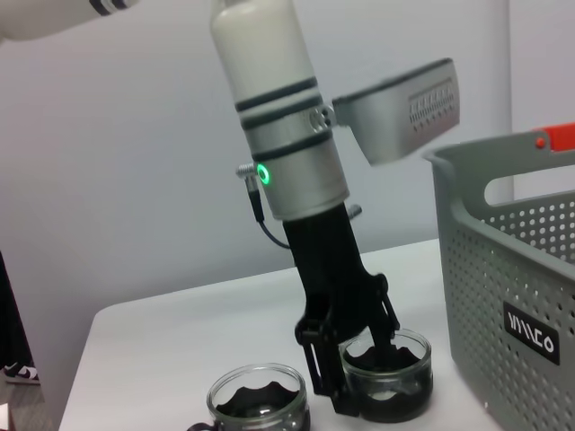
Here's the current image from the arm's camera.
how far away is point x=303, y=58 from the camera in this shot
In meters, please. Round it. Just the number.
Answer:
0.36
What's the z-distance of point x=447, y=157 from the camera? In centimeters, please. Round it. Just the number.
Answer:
47
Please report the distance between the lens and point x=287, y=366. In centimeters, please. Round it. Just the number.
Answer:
44
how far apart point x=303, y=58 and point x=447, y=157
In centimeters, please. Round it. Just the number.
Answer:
17
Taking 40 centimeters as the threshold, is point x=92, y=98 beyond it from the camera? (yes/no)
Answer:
yes
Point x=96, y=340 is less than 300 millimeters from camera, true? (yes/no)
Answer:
no
